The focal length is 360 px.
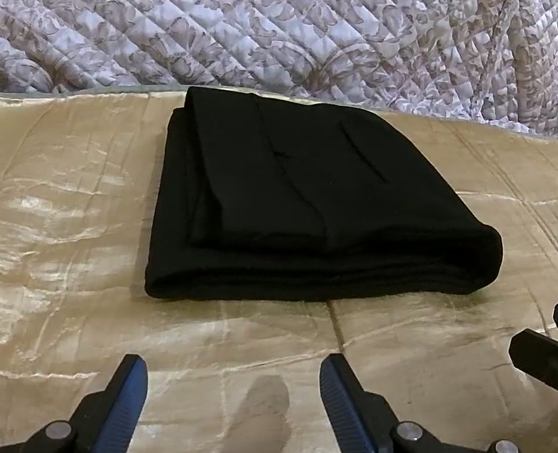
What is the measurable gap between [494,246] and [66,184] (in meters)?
0.292

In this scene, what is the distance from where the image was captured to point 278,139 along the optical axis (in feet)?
0.807

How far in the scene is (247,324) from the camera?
0.522ft

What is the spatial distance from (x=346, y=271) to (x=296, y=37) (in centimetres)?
33.4

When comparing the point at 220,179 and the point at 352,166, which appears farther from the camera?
the point at 352,166

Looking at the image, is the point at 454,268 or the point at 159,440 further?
the point at 454,268

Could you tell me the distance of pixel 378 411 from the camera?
3.16 inches

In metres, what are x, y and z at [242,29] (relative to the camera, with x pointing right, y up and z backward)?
(-0.036, 0.238, -0.378)

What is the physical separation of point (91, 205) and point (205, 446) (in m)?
0.179

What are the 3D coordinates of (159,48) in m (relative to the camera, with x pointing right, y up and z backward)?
(-0.132, 0.214, -0.362)

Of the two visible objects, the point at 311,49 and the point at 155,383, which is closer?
the point at 155,383

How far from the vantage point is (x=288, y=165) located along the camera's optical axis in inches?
8.87

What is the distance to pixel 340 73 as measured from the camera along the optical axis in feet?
1.395

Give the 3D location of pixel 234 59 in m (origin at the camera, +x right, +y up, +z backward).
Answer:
(-0.048, 0.203, -0.391)

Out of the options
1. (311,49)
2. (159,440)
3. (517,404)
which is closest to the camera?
(159,440)

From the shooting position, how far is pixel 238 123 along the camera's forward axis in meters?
0.247

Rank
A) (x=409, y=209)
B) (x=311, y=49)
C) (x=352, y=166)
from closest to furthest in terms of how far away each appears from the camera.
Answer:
(x=409, y=209), (x=352, y=166), (x=311, y=49)

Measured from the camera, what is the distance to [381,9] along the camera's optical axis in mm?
381

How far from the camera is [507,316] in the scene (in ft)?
0.615

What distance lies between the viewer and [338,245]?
0.173 metres

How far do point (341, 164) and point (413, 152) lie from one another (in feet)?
0.257

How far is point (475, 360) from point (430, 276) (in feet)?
0.181

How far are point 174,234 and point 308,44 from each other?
332mm
